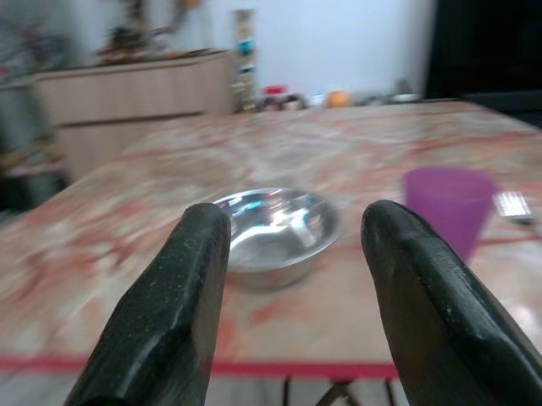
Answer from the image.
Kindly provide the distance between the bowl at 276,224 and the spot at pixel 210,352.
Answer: It comes to 28.9 centimeters.
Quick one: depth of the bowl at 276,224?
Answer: It's roughly 36.1 centimeters from the lens.
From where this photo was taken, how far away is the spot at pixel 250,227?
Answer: About 36.3 centimeters.
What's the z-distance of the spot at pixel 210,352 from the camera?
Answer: Its depth is about 7.3 centimeters.
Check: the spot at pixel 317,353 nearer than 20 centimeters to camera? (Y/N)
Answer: N
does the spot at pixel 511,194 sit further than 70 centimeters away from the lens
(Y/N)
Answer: N
